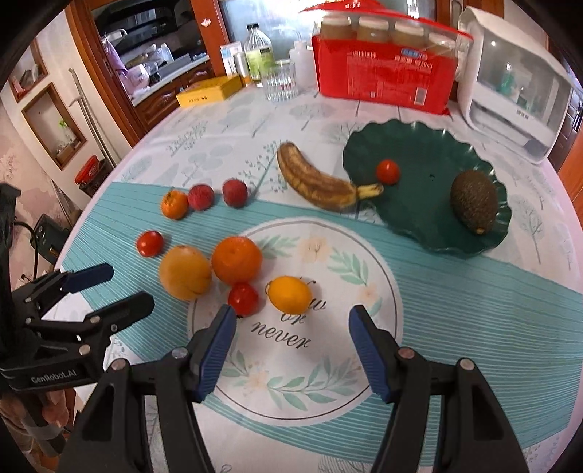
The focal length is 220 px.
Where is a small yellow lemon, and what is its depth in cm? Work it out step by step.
Location: (290, 294)
Edge pixels: (270, 280), (309, 307)
Apparent span = √((309 - 270)² + (307 - 280)²) = 47 px
True span ≈ 3.9 cm
Depth = focal length × true span / apparent span = 220 × 3.9 / 47 = 18.3 cm
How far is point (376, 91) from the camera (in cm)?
33.9
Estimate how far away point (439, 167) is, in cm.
24.6
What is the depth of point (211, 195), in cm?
26.2
